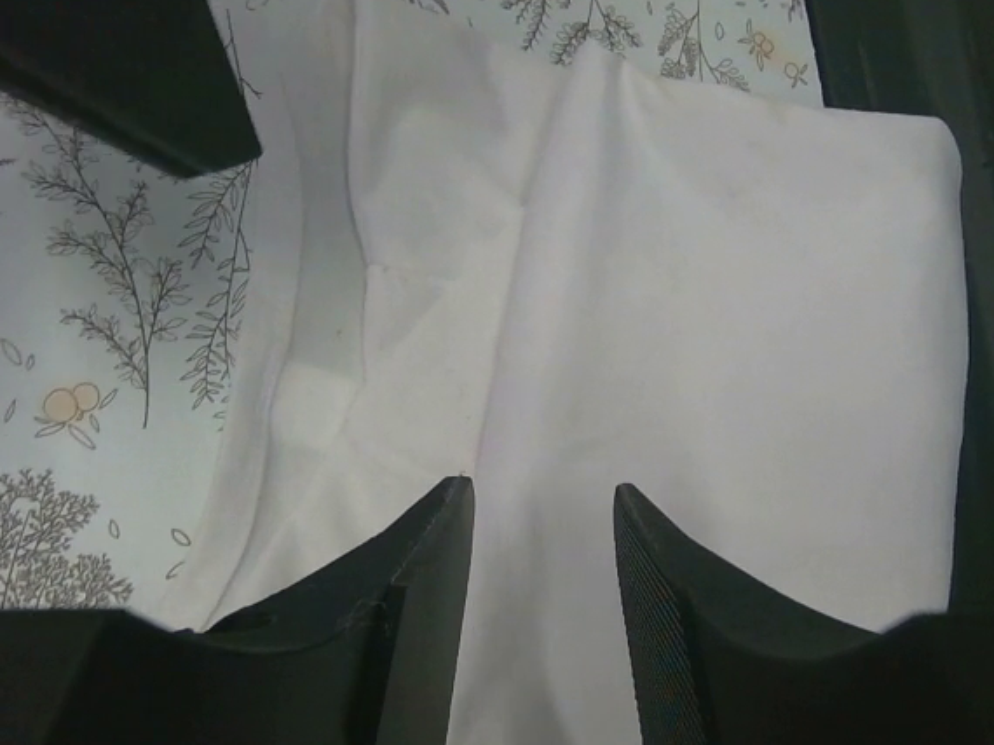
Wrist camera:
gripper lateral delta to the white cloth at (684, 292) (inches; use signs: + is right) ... +1.8
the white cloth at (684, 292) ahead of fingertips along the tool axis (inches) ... 3.3
